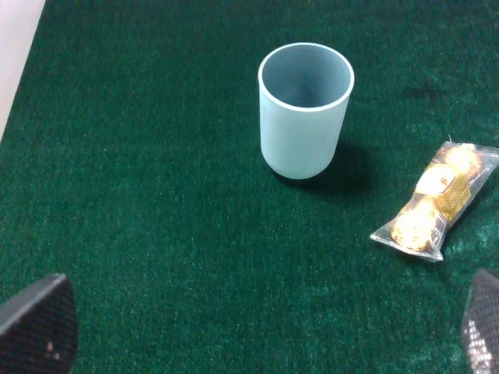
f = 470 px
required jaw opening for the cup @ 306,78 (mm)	66
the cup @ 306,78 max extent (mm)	113
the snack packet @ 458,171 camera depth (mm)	398
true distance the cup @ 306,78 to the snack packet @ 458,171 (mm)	149
